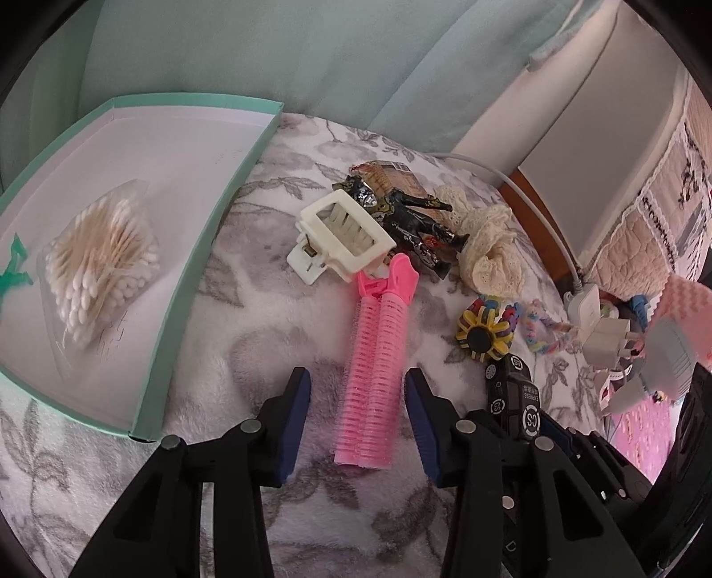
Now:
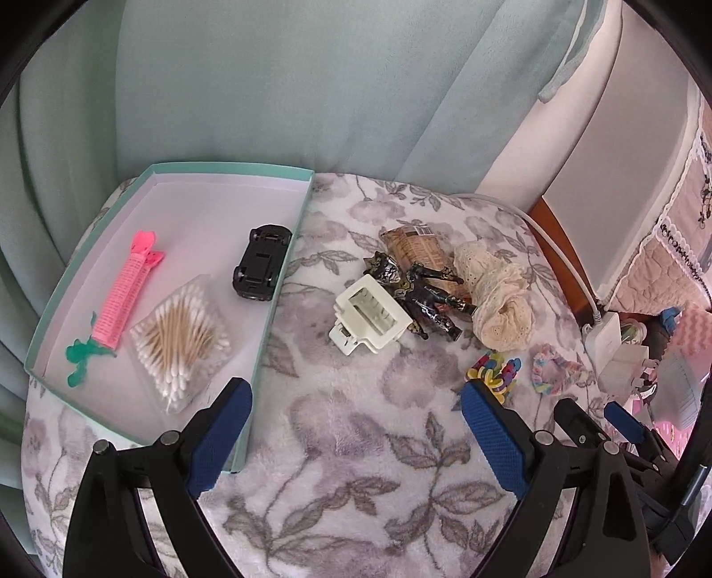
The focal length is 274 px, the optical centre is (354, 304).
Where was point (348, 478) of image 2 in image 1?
[314, 453]
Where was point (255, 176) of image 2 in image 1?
[219, 108]
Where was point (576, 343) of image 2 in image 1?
[559, 308]
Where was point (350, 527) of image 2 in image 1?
[323, 527]
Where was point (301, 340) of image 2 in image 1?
[250, 263]
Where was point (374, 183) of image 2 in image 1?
[345, 129]
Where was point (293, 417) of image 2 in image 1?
[233, 362]
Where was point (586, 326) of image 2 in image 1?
[567, 293]
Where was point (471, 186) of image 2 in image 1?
[447, 147]
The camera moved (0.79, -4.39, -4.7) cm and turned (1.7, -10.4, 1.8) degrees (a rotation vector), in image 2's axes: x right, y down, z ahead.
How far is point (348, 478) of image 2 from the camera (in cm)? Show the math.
Same point in image 1: (314, 453)
Lens distortion: too large to triangulate
Depth: about 15.2 cm
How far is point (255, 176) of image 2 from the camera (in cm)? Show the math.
Same point in image 1: (219, 108)
Lens distortion: too large to triangulate
Depth: about 28.0 cm
